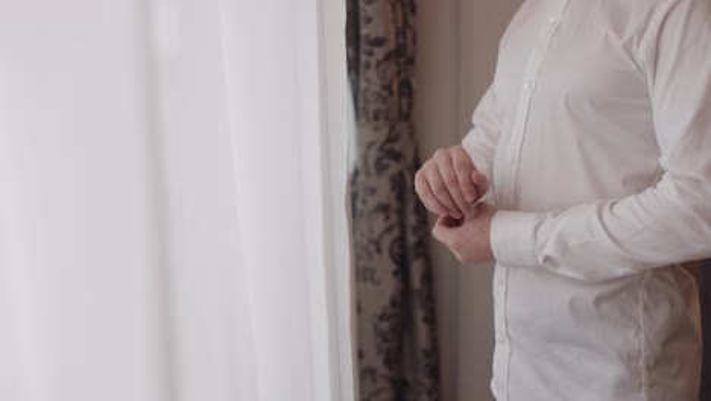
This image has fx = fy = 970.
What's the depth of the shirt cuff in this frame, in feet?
Estimated at 4.6 ft.

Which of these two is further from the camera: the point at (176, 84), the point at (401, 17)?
It would be the point at (401, 17).

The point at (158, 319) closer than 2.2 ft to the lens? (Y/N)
N

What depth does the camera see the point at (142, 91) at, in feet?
4.3 ft or so.

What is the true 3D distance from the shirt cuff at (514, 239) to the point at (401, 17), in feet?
Around 2.7 ft.

